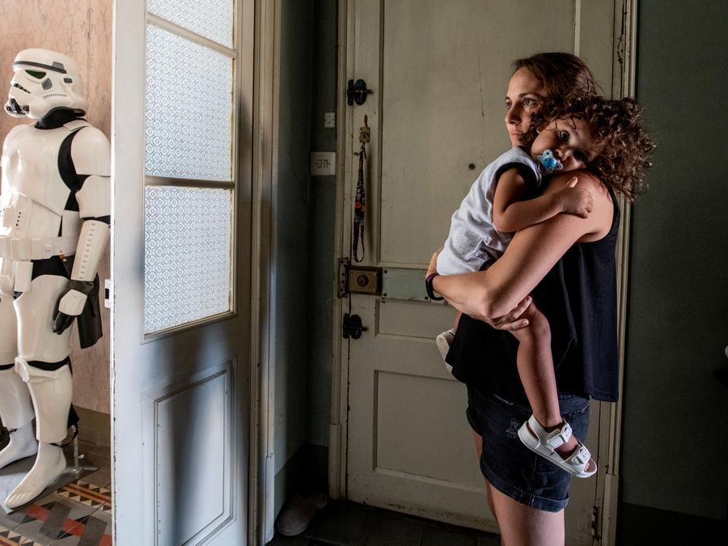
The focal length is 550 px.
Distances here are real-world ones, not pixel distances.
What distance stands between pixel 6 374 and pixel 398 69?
221cm

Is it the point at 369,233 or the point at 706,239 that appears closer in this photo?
the point at 706,239

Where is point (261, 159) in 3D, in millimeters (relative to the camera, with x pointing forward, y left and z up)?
(1951, 367, 405)

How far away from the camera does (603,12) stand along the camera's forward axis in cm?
187

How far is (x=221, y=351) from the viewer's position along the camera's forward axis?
1867 millimetres

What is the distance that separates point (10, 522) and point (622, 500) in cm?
244

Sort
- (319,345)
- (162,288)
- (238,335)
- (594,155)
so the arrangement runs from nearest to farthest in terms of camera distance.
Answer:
(594,155)
(162,288)
(238,335)
(319,345)

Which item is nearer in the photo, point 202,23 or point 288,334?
point 202,23

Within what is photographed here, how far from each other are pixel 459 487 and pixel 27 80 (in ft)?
7.96

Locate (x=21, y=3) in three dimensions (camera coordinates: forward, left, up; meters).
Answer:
(2.94, 1.85, 1.46)

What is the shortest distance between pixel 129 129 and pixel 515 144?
1003mm

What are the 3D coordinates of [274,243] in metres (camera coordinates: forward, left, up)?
(2.02, 0.33, 0.11)

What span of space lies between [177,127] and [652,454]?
1926 millimetres

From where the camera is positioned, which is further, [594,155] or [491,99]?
[491,99]

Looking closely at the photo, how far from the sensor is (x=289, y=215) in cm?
216

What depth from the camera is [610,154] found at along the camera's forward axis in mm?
980

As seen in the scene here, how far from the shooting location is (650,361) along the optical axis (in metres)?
1.91

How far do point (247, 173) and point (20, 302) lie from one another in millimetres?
1213

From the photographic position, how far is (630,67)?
184 centimetres

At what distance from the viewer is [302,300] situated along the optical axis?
7.62 feet

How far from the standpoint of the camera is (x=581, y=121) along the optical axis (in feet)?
3.17

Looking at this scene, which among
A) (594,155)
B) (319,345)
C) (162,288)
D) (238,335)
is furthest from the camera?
(319,345)

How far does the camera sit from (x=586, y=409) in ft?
3.70
